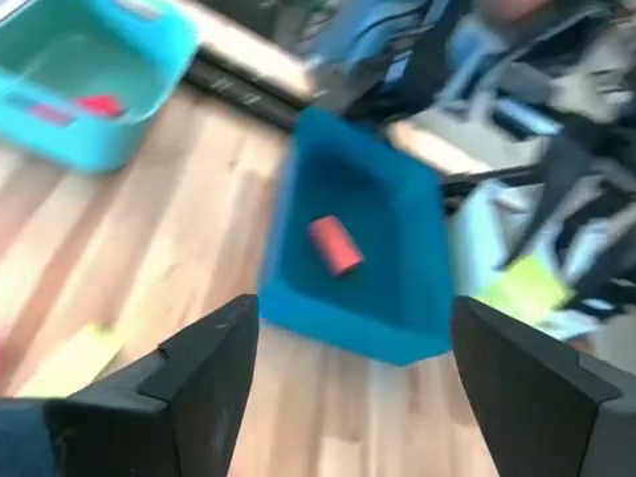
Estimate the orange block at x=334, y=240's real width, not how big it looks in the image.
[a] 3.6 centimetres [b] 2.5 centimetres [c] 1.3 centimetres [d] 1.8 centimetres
a
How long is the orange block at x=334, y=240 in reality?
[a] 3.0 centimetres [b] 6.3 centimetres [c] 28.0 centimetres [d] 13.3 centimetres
b
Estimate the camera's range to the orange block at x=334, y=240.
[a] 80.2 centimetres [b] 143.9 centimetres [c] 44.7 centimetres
c
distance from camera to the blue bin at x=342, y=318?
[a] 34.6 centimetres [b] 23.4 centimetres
a
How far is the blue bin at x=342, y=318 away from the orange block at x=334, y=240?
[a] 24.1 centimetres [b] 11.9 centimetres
b
